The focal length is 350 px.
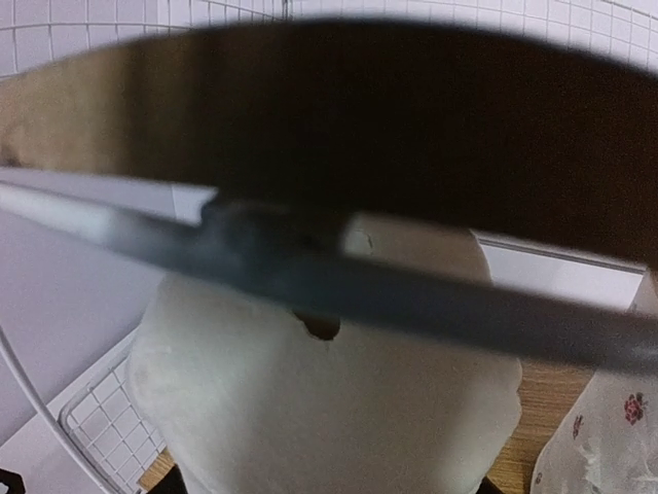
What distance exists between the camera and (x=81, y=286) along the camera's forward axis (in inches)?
18.57

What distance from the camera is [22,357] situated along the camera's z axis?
0.37 m

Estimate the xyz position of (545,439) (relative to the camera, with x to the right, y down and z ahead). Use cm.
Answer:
(12.3, 10.6, 14.8)

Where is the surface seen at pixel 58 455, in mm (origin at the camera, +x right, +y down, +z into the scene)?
(-361, 284, 331)

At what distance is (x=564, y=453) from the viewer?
0.340 ft

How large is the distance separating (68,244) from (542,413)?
0.59 m

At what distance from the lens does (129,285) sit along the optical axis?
0.57 m

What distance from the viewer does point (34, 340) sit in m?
0.39

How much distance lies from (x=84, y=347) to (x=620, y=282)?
846 millimetres

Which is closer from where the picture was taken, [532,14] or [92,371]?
[532,14]

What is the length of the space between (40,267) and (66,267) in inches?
1.82

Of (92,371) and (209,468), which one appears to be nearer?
(209,468)

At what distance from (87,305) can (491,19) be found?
27.59 inches

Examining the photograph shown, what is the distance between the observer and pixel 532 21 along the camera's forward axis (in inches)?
11.63

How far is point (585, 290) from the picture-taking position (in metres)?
0.41

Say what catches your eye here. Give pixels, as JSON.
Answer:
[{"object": "plain white roll", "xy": [329, 412]}]

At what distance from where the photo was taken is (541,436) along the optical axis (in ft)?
0.49

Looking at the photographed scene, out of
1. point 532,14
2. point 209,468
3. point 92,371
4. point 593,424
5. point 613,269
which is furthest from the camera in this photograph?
point 92,371
